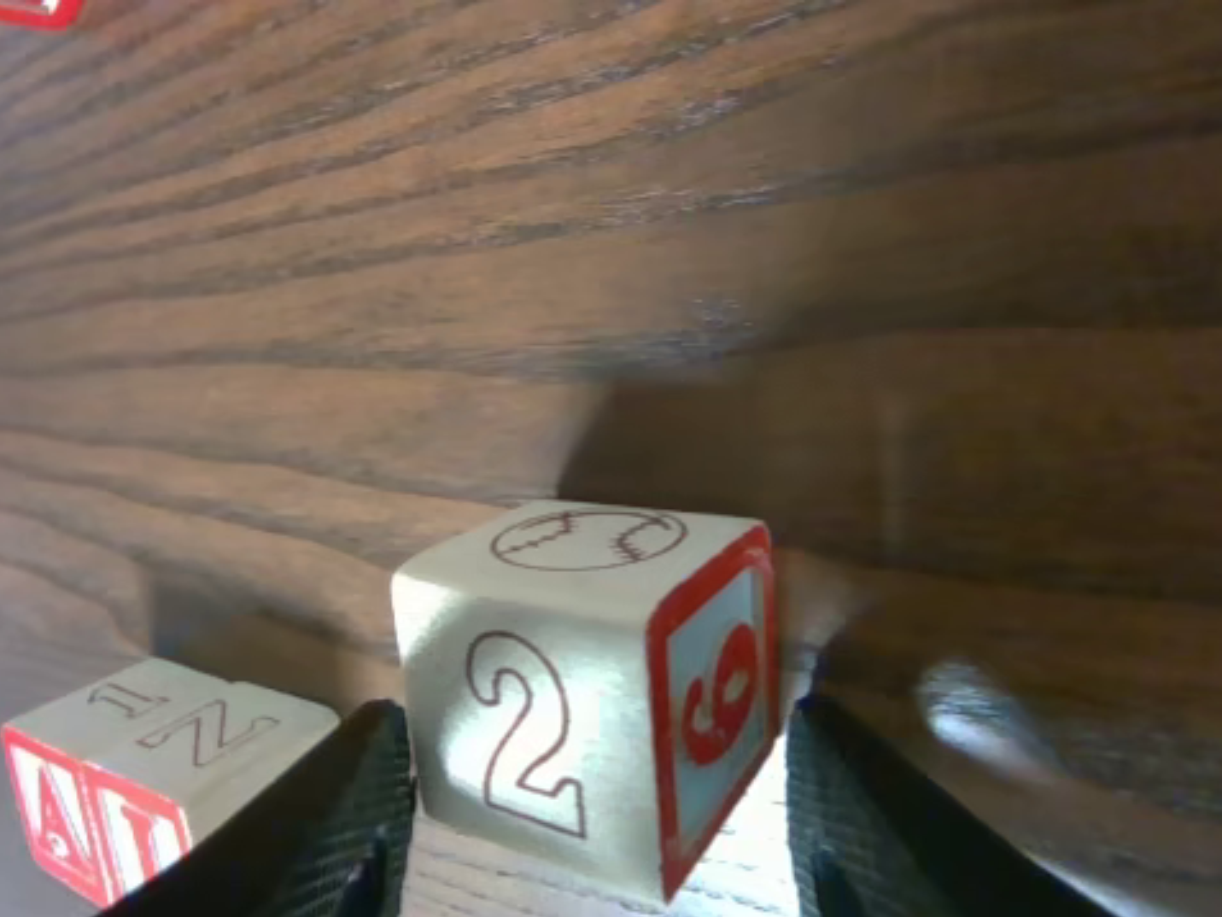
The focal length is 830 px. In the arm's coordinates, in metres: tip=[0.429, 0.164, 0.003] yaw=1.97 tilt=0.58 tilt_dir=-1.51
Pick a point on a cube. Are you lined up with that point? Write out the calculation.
Cube: at (157, 746)
Spot straight below the gripper: (589, 762)
Gap right in the image ~ -0.081 m
Gap up in the image ~ -0.023 m
Image right, in the arm's axes = (cos(yaw), sin(yaw)) = (cos(1.97), sin(1.97)) = (-0.389, 0.921)
Image up, in the arm's axes = (-sin(yaw), cos(yaw)) = (-0.921, -0.389)
Move = gap right * image right + gap up * image up = -0.081 * (-0.389, 0.921) + (-0.023) * (-0.921, -0.389) = (0.053, -0.066) m
New position = tip + move = (0.429, 0.164) + (0.053, -0.066) = (0.482, 0.098) m
Length of the move = sqrt(0.053**2 + (-0.066)**2) = 0.085 m
Lined up (within 0.02 m)? 0.085 >= 0.02, so no
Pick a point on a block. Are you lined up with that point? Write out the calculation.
Block: at (585, 616)
Spot straight below the gripper: (589, 762)
Gap right in the image ~ 0.007 m
Gap up in the image ~ 0.025 m
Image right, in the arm's axes = (cos(yaw), sin(yaw)) = (cos(1.97), sin(1.97)) = (-0.389, 0.921)
Image up, in the arm's axes = (-sin(yaw), cos(yaw)) = (-0.921, -0.389)
Move = gap right * image right + gap up * image up = 0.007 * (-0.389, 0.921) + 0.025 * (-0.921, -0.389) = (-0.026, -0.003) m
New position = tip + move = (0.429, 0.164) + (-0.026, -0.003) = (0.403, 0.161) m
Length of the move = sqrt((-0.026)**2 + (-0.003)**2) = 0.026 m
Lined up (within 0.02 m)? 0.026 >= 0.02, so no
